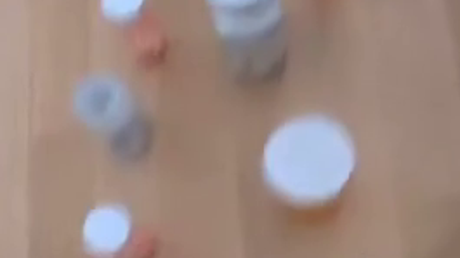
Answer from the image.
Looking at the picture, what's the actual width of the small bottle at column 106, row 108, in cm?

About 2.9 cm across.

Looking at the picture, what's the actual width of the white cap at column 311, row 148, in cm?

About 4.5 cm across.

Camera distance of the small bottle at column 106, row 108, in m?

0.317 m from the camera.

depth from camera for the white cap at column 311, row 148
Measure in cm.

Somewhere near 28.3 cm.

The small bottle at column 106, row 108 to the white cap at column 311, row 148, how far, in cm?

Around 11.6 cm, point to point.

